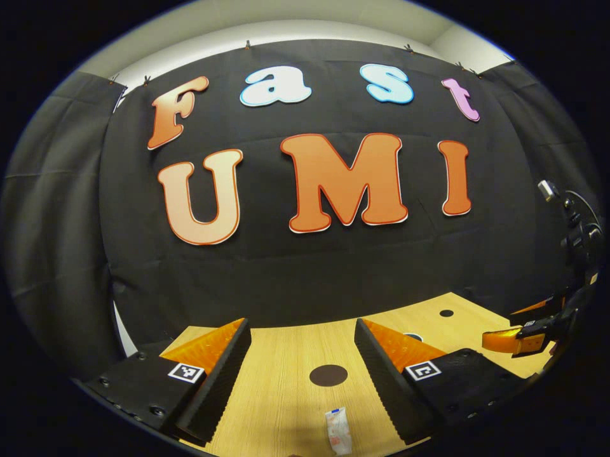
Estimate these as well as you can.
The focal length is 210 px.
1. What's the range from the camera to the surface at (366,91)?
Roughly 0.523 m.
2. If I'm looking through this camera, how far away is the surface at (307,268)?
Roughly 0.597 m.
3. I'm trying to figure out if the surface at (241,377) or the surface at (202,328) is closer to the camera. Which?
The surface at (241,377).
